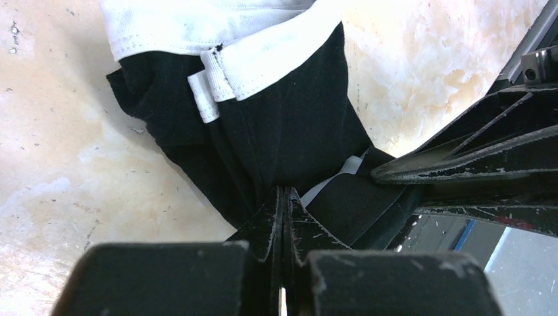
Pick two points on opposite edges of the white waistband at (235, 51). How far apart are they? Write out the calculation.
Actual size ≈ 7.4 cm
Edge pixels: (112, 51), (315, 51)
Size in the image = 315 - 112 = 203 px
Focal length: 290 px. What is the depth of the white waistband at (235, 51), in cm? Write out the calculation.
Depth = focal length × actual size / size in the image = 290 × 7.4 / 203 = 10.6 cm
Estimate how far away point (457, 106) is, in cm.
24.2
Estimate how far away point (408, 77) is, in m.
0.209
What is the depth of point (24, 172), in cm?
10.9
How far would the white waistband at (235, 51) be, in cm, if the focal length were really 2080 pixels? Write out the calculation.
Depth = focal length × actual size / size in the image = 2080 × 7.4 / 203 = 75.8 cm
